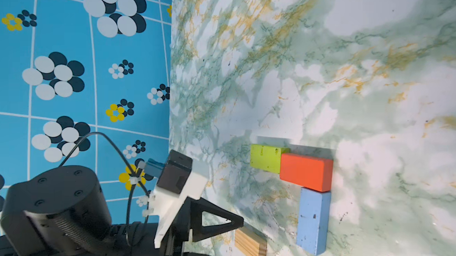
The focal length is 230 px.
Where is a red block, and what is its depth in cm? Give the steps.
Position in the image: (307, 171)
Edges: (280, 168), (331, 176)
Size in pixels = sqrt((331 - 280)**2 + (176 - 168)**2) = 52 px
True size ~ 5.4 cm
Distance = focal length * true size / size in pixels = 230 * 5.4 / 52 = 23.9 cm
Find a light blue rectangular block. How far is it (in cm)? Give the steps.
Position in the image: (314, 201)
Edges: (309, 252), (316, 191)
Size in pixels = sqrt((316 - 309)**2 + (252 - 191)**2) = 61 px
True size ~ 5.7 cm
Distance = focal length * true size / size in pixels = 230 * 5.7 / 61 = 21.5 cm
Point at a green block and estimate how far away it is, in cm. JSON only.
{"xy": [265, 155], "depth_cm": 27.7}
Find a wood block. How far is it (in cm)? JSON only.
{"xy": [249, 243], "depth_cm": 30.8}
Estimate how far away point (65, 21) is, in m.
0.538
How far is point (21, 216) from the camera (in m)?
0.193
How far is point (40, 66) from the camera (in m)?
0.525
